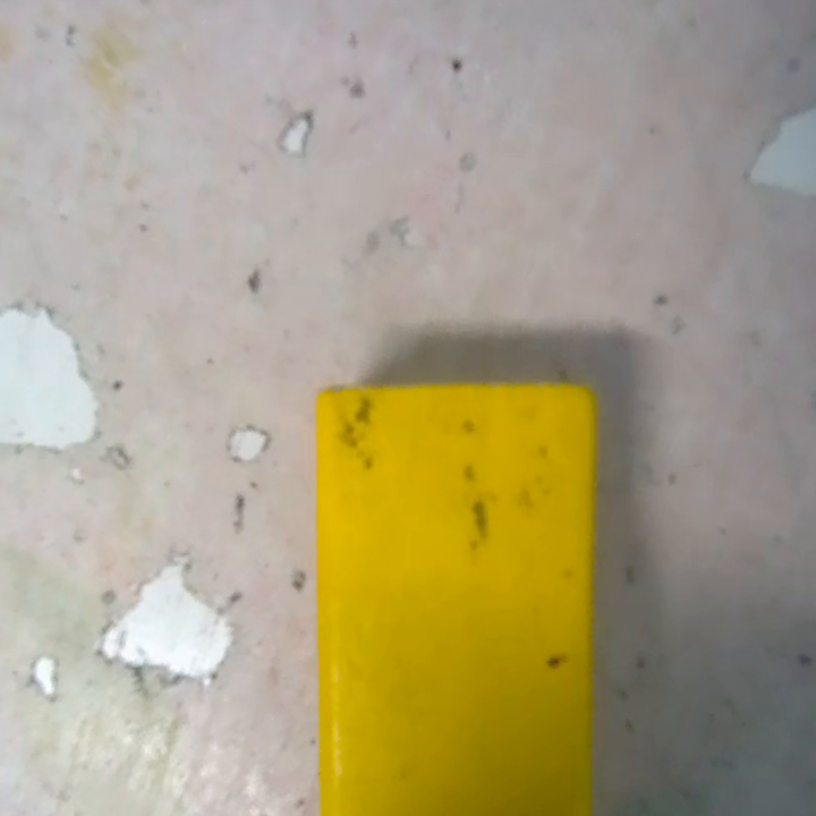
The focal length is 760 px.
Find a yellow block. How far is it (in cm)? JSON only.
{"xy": [498, 559], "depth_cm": 7.7}
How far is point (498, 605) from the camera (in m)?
0.077
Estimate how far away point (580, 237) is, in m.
0.092
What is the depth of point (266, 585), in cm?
10.0
